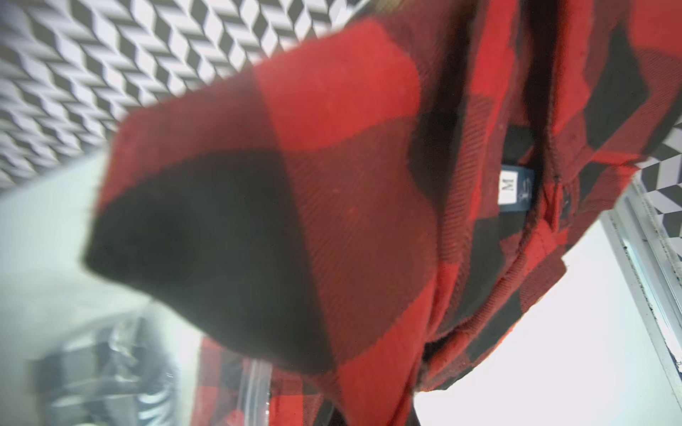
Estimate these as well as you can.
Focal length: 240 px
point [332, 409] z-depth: 6 cm
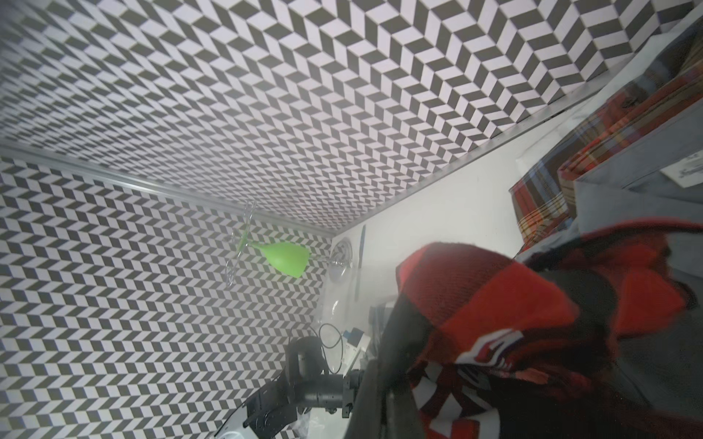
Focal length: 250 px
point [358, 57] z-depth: 33 cm
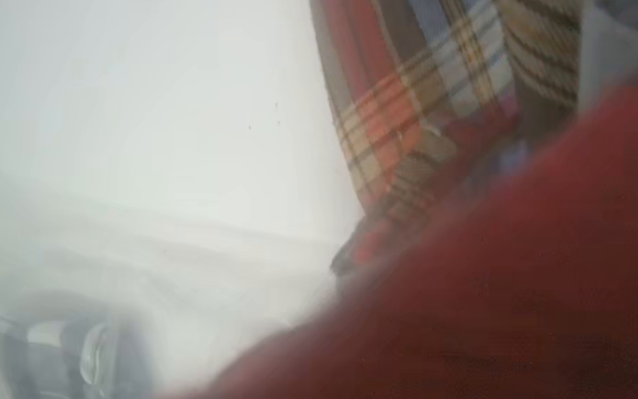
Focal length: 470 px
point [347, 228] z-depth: 20 cm
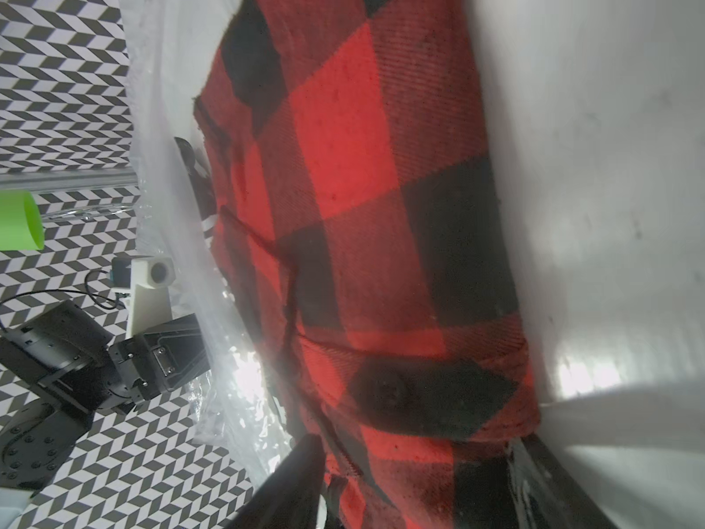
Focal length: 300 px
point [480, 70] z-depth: 6 cm
